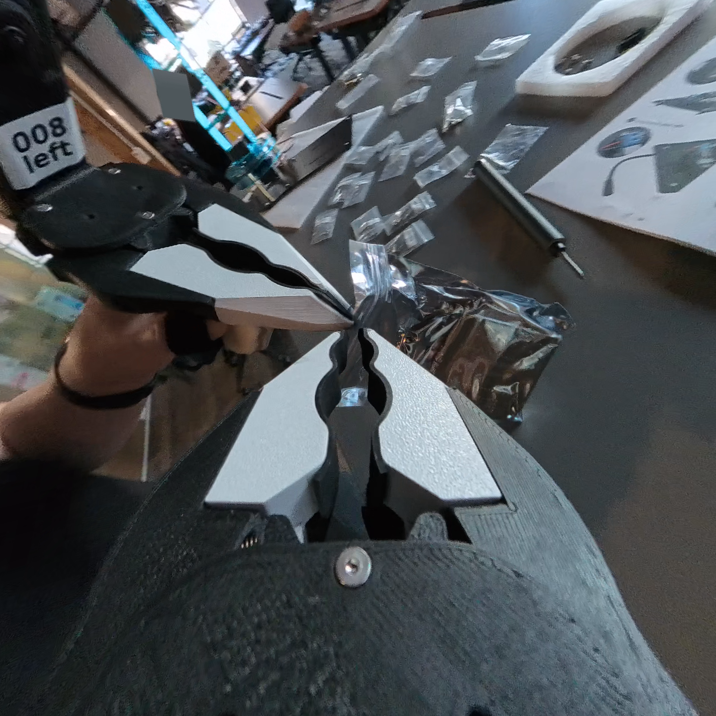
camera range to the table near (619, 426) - 0.18 metres.
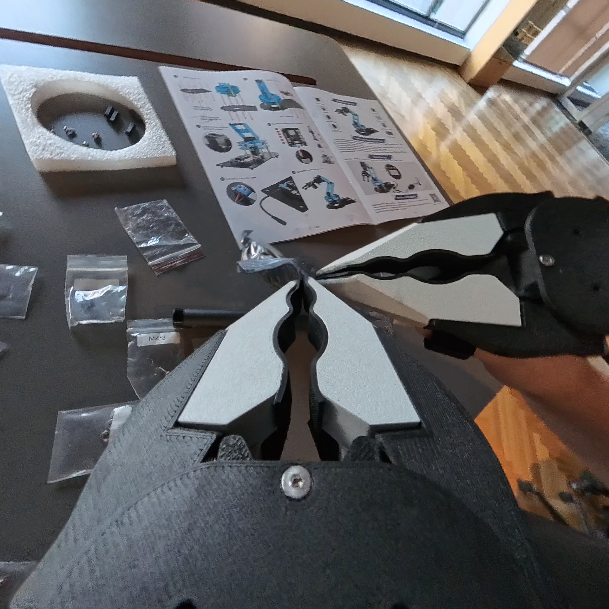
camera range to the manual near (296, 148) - 0.36 metres.
